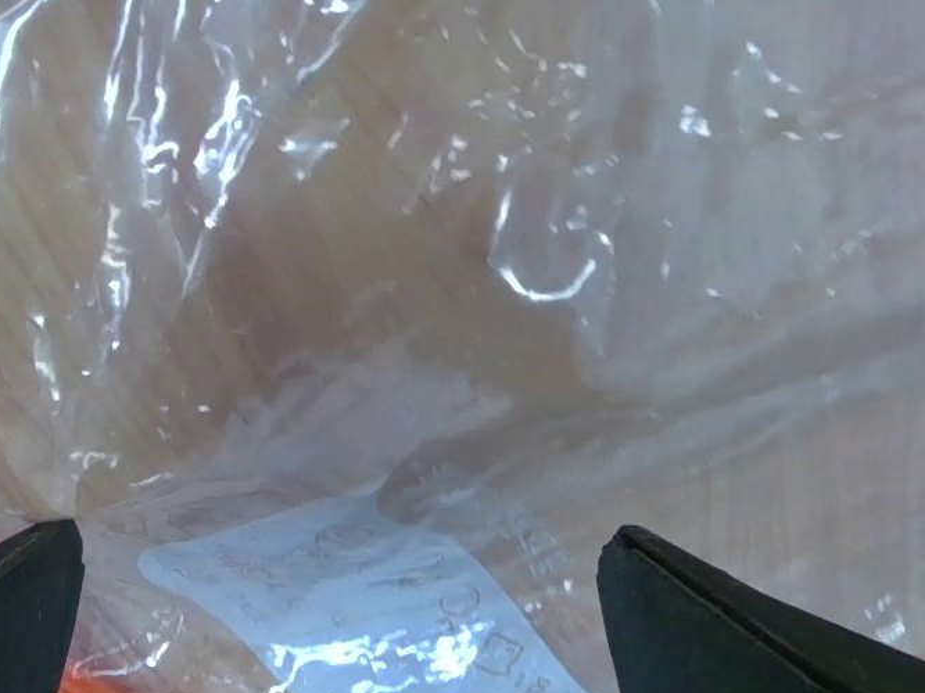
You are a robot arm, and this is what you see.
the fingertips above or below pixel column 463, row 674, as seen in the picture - above
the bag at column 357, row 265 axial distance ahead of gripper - 3 centimetres
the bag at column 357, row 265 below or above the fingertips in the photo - above
